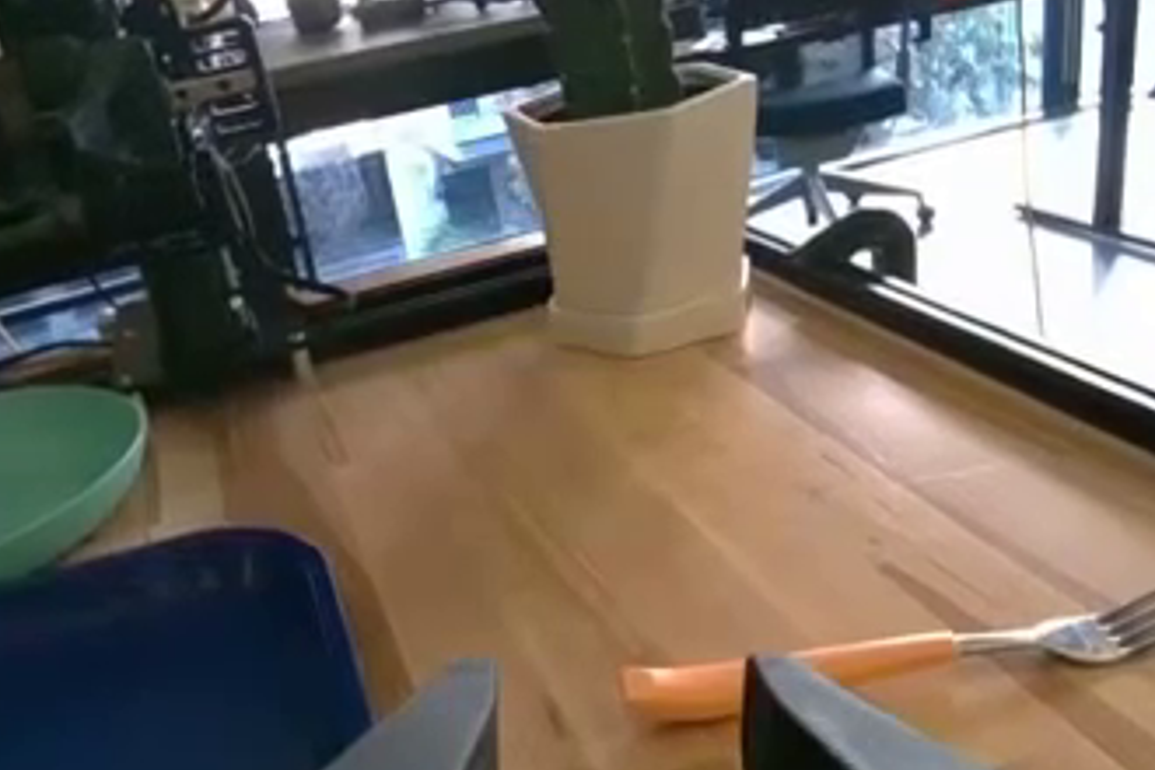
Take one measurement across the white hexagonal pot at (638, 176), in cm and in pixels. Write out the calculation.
True span ≈ 13.4 cm
Edges: (635, 118), (682, 344)
Span in pixels = sqrt((682 - 635)^2 + (344 - 118)^2) = 231 px
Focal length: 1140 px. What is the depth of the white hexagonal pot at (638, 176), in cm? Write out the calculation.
Distance from the camera = focal length * true span / span in pixels = 1140 * 13.4 / 231 = 66.1 cm
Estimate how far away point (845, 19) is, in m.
2.475
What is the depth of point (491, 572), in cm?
48.2
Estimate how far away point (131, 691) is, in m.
0.441
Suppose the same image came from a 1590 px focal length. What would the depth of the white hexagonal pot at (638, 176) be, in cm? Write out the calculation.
Distance from the camera = focal length * true span / span in pixels = 1590 * 13.4 / 231 = 92.2 cm
